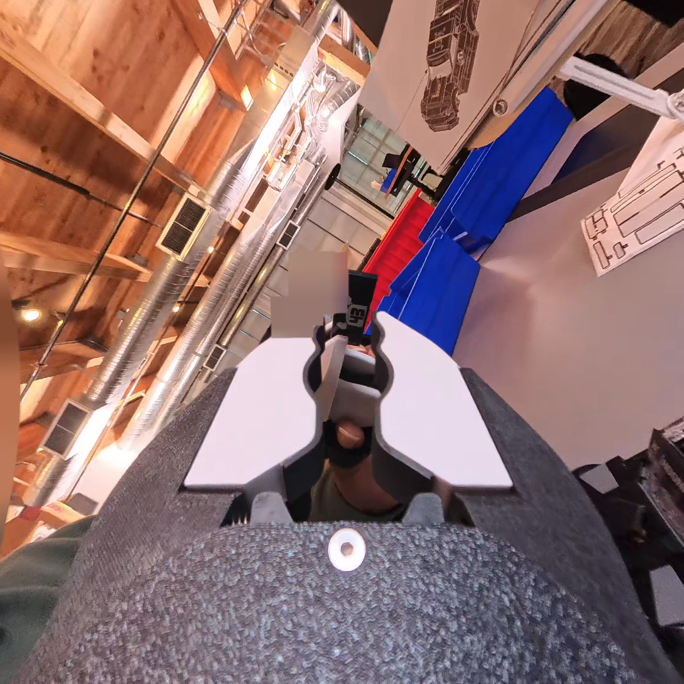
Distance of the bench at (566, 345) from the lens? A rough figure will do.
26cm
How far from the bench at (566, 345) is point (363, 433)? A rough figure will do.
20cm
Work out how far point (546, 343) is from point (186, 49). A rough figure will do.
417cm
